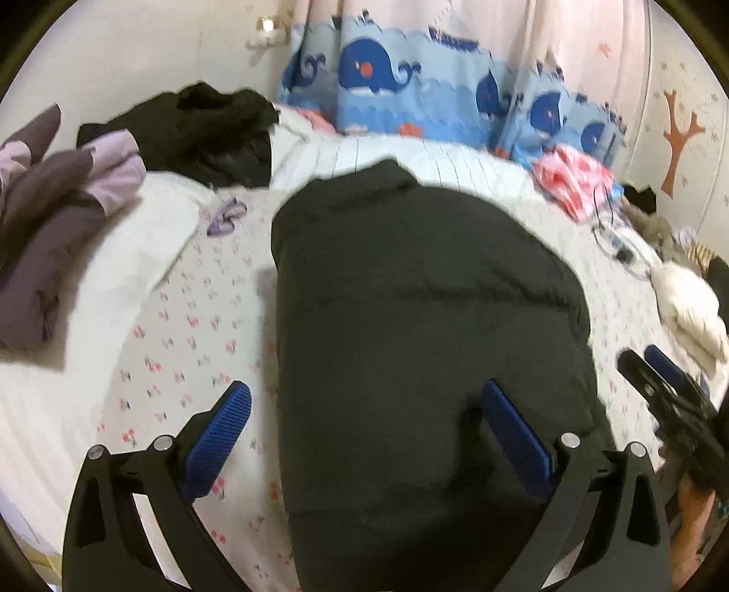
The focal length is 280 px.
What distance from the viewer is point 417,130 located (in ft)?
2.92

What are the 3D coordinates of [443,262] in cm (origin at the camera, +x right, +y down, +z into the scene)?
(5.0, -2.7, 17.3)

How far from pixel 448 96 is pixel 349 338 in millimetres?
1086

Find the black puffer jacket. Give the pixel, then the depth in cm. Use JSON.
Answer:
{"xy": [424, 328], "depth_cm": 14.5}

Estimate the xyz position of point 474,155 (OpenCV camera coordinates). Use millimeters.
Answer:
(372, -506, 800)

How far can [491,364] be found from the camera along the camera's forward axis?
13.1 centimetres

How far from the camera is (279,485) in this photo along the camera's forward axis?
0.587 ft

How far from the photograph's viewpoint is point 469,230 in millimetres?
190

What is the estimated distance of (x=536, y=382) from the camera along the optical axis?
0.12m

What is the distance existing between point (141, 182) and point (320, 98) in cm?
81.6

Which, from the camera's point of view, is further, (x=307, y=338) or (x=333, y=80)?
(x=333, y=80)

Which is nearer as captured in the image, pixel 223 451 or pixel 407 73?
pixel 223 451

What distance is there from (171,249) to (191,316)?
0.12 meters

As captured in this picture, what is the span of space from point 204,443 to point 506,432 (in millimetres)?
103

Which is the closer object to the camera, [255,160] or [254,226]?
[254,226]

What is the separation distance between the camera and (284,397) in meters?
0.15

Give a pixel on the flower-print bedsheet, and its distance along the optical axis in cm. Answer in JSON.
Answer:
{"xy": [192, 328], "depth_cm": 28.0}

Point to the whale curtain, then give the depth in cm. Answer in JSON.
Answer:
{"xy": [410, 87], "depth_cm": 77.6}

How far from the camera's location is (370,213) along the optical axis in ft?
0.68

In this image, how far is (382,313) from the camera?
151 millimetres
